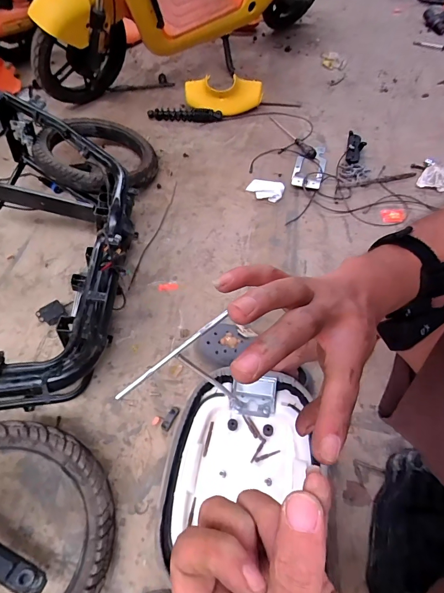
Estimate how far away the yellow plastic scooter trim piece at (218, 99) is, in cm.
131.3
